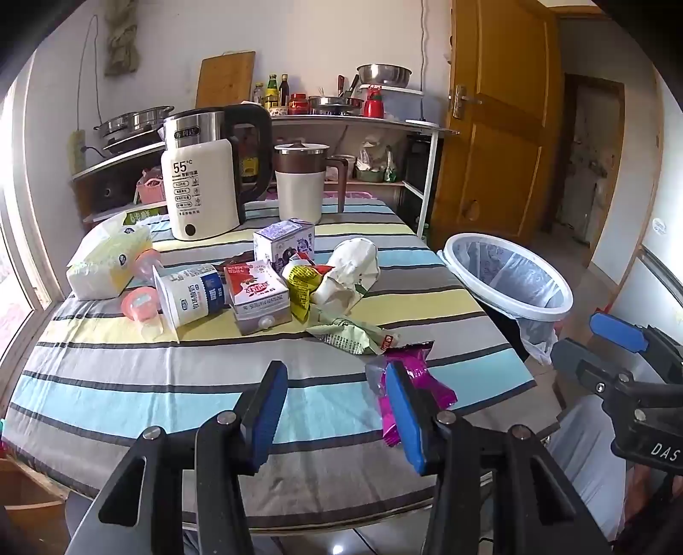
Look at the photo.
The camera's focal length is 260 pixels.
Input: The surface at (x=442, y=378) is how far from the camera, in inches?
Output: 7.9 in
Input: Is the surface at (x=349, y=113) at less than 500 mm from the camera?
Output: no
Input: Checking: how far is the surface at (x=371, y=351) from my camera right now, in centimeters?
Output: 21.1 cm
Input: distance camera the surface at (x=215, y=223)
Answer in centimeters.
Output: 39.0 cm
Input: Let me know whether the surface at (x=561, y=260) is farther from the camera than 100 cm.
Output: yes
